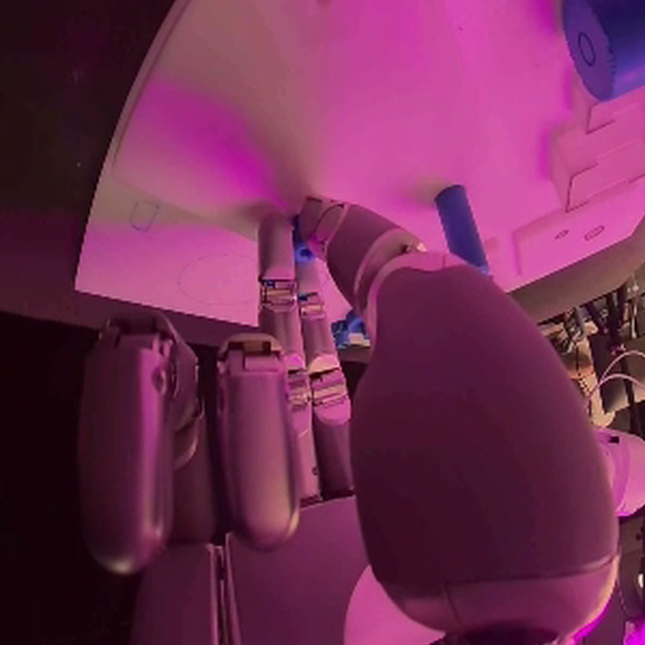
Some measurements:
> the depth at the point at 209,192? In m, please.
0.116 m
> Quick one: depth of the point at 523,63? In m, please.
0.076 m
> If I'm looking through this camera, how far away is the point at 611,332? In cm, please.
56.5 cm
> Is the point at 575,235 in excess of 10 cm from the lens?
Yes
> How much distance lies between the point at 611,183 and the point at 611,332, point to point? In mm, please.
807 mm
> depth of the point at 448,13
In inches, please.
2.6 in
